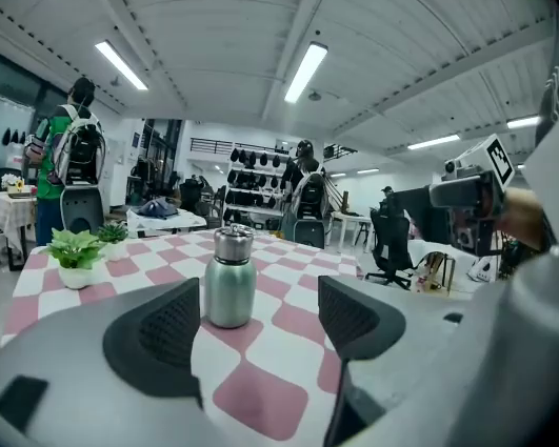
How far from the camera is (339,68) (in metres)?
1.553

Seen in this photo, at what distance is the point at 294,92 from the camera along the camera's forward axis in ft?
5.975

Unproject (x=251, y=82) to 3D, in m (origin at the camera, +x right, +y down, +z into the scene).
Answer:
(-0.414, -2.339, 2.005)

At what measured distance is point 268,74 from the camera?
1.794m

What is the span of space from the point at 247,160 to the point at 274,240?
104.45 inches

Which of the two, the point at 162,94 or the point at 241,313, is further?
the point at 162,94

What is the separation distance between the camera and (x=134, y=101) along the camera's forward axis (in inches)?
82.08

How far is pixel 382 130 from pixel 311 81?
2346 mm

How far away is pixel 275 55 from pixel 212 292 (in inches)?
101.60

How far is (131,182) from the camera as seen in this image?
3.282 metres

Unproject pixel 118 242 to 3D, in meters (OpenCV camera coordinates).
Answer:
(-0.350, 0.055, 0.250)

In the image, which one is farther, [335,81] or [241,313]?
[335,81]

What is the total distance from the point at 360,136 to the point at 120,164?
241.44 inches

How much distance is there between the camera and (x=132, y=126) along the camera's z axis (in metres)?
2.795

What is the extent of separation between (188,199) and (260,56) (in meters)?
2.725

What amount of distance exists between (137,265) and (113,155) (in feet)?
13.295

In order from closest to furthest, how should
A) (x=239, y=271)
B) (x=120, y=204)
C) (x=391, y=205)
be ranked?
(x=239, y=271) < (x=391, y=205) < (x=120, y=204)

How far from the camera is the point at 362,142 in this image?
394.3 centimetres

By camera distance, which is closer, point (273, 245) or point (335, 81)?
point (273, 245)

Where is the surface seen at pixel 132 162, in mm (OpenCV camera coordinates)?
(-4217, -1660, 3206)

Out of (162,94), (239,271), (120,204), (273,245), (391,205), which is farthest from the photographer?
(120,204)

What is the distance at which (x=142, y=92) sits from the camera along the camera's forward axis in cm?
183.2

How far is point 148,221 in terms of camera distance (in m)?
1.037
